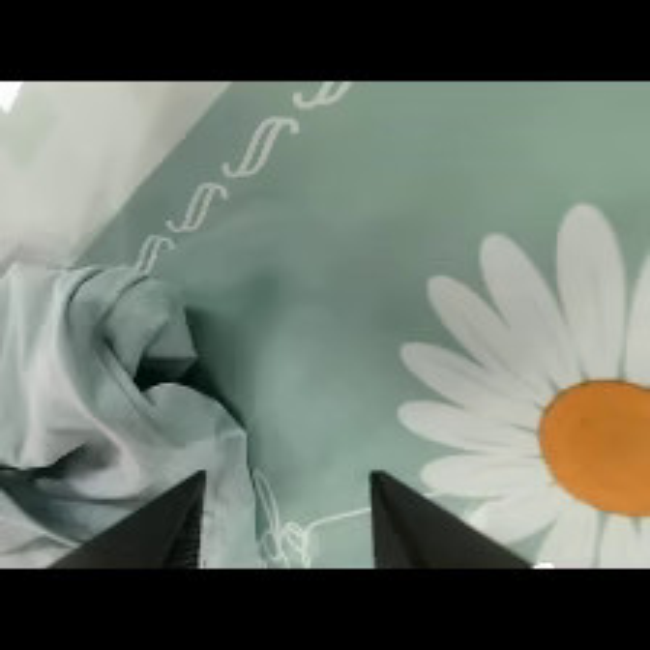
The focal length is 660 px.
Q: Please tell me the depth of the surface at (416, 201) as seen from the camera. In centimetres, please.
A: 17.7
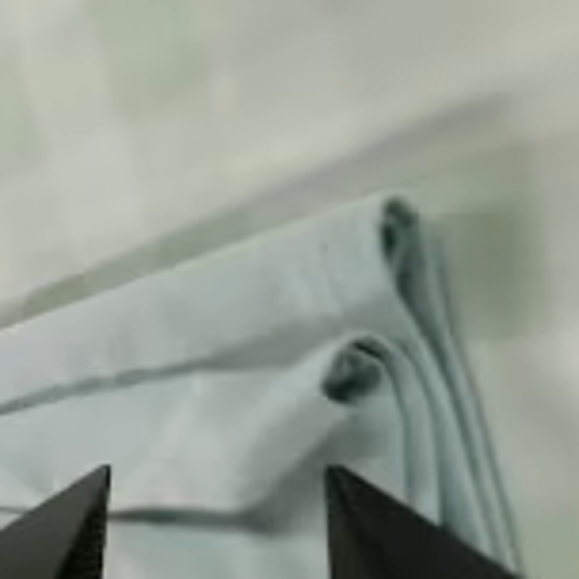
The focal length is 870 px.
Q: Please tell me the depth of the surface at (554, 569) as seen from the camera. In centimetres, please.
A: 20.5
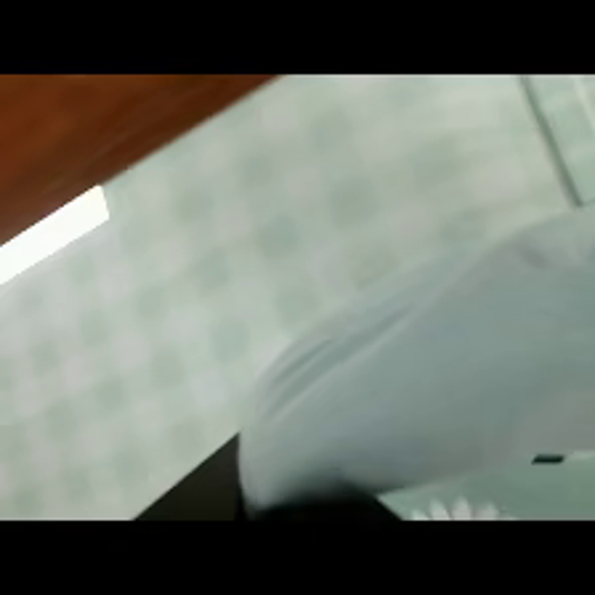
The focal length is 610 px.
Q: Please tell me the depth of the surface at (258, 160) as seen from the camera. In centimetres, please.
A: 63.0
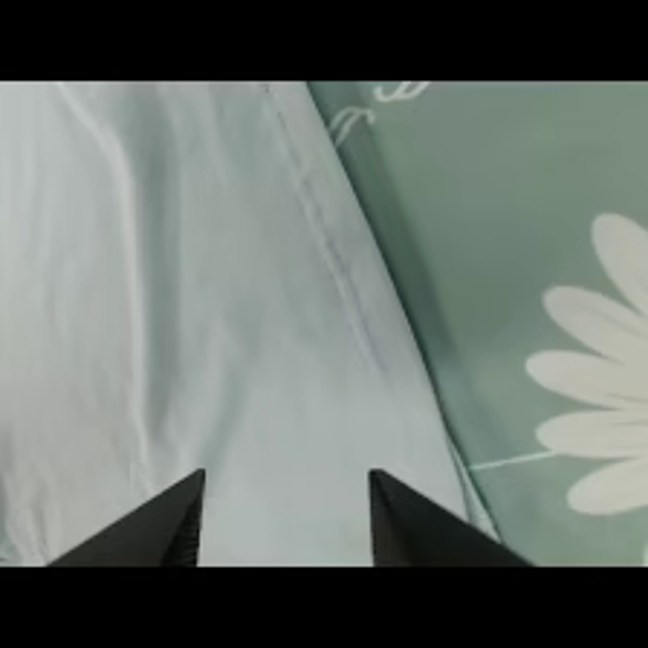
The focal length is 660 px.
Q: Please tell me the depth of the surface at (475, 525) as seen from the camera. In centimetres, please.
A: 22.5
